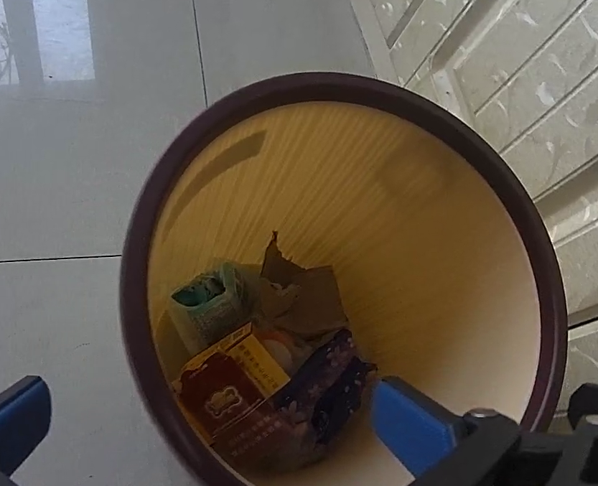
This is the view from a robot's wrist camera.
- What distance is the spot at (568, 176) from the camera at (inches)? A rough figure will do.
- 14 inches.
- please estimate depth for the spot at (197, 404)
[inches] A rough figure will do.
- 15 inches.
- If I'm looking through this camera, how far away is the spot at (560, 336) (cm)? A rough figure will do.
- 28 centimetres.
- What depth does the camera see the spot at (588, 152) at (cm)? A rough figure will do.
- 34 centimetres.
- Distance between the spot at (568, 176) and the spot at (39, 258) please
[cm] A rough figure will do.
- 46 centimetres.
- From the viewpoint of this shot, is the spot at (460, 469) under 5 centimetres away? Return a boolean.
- False
